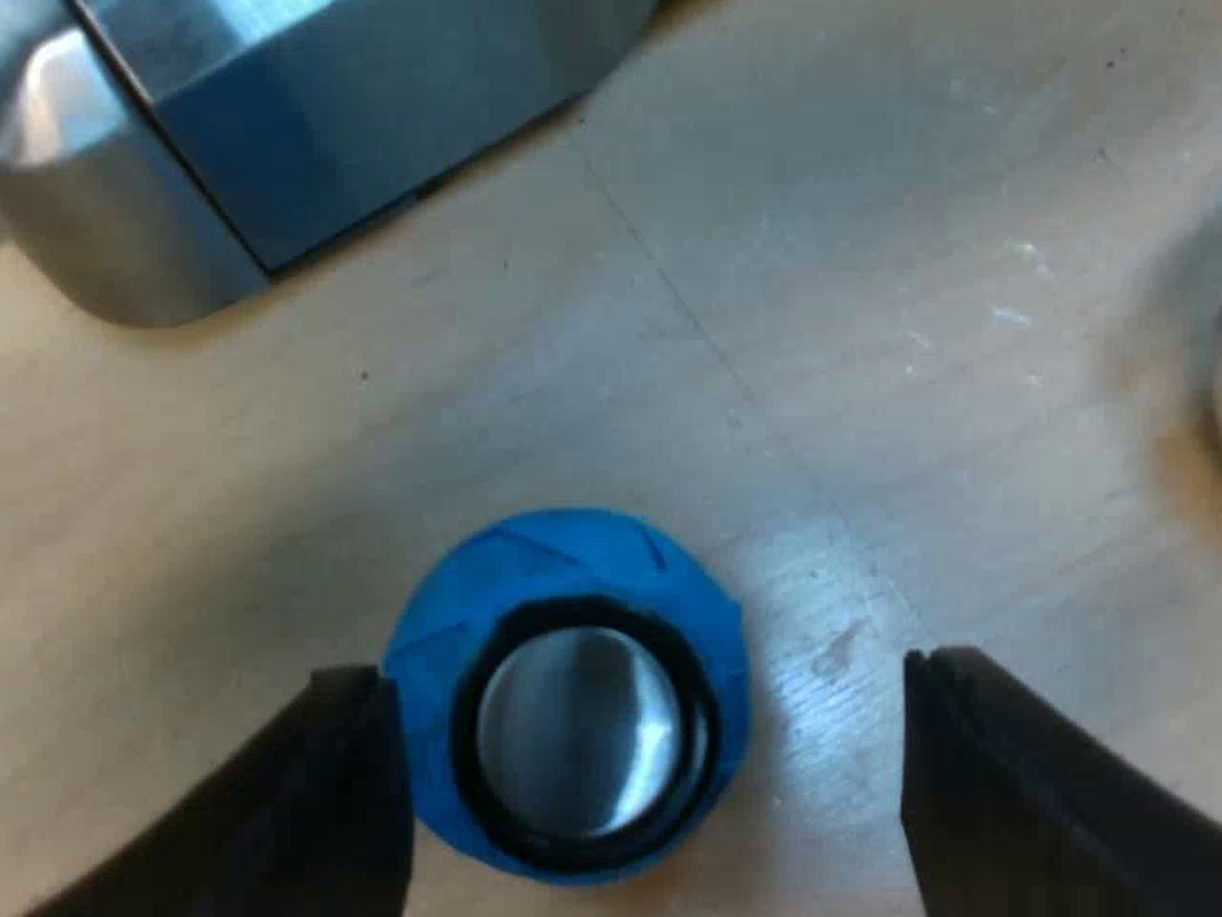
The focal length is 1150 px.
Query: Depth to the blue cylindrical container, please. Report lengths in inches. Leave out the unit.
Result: 3.9
